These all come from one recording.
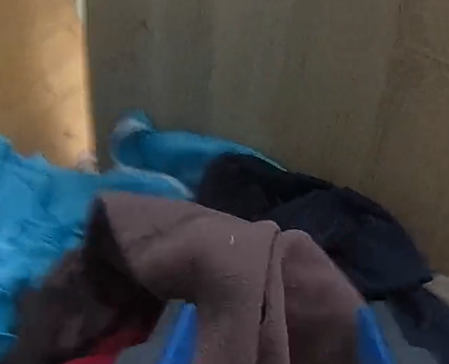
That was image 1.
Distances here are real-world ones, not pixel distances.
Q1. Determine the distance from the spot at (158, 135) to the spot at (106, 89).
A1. about 97 mm

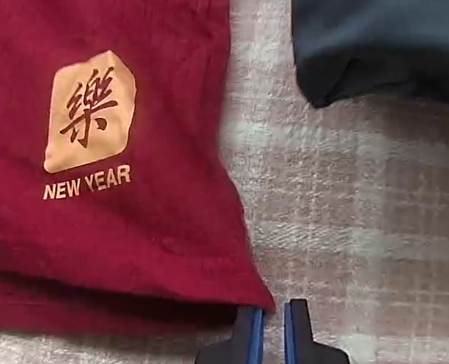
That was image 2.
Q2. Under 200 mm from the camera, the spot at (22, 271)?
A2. yes

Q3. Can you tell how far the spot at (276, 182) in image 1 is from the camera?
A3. about 381 mm

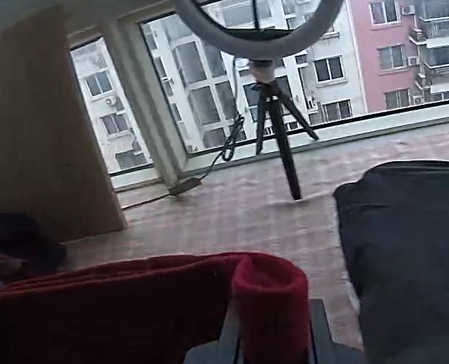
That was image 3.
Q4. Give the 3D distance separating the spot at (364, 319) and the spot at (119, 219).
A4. about 515 mm

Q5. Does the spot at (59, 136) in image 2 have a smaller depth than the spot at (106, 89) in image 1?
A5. yes

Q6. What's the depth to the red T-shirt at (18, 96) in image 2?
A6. about 173 mm

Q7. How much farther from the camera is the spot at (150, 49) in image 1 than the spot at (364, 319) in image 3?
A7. 87 mm

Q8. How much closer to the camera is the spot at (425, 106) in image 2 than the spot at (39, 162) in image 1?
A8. 315 mm

